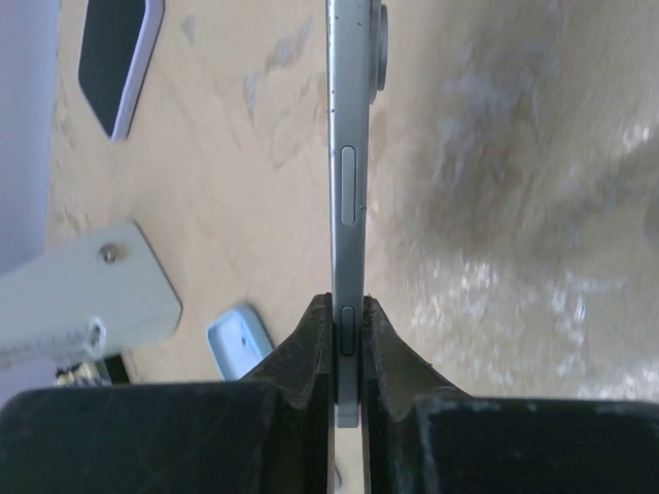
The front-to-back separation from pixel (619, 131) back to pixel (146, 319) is 10.1 inches.
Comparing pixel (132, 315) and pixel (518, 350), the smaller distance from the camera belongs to pixel (518, 350).
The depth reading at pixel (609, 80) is 5.5 inches.
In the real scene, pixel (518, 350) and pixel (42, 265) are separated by 14.7 inches, point to point.
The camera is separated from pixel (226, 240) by 12.9 inches.
